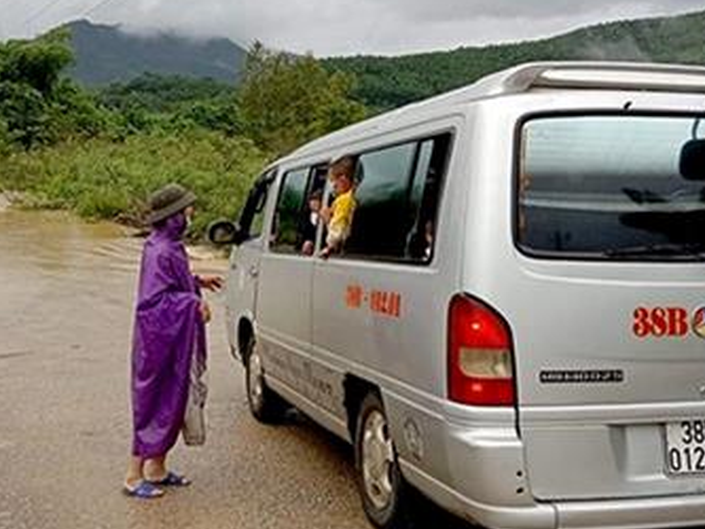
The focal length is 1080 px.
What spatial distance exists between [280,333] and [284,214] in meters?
0.77

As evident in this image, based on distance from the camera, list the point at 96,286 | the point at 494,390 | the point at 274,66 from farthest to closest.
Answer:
the point at 274,66
the point at 96,286
the point at 494,390

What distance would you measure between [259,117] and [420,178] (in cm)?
3917

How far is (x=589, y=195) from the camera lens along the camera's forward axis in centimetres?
403

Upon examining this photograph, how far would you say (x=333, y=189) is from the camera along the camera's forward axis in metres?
5.64

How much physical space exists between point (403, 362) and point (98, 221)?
26984 millimetres

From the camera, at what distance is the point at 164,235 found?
5.50m

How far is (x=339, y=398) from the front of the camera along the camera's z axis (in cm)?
535

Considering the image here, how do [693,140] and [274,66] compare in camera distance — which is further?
[274,66]

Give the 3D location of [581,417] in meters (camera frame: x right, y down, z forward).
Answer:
(0.80, 0.54, 3.88)

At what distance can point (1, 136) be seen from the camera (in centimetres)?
4777

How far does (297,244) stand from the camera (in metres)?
6.27

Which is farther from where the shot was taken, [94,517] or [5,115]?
[5,115]

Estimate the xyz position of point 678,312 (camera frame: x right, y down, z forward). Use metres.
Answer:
(1.16, 0.17, 3.95)

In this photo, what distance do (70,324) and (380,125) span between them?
829cm

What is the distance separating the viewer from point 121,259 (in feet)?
67.7

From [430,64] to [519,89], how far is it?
1703 inches

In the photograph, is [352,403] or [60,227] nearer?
[352,403]

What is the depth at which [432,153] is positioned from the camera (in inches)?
176

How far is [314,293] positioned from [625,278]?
2.14 meters

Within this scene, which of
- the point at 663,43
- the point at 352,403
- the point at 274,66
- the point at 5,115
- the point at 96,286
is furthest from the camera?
the point at 5,115

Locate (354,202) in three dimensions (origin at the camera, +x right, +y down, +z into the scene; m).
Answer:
(0.01, -0.31, 5.38)

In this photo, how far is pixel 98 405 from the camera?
8.16 m
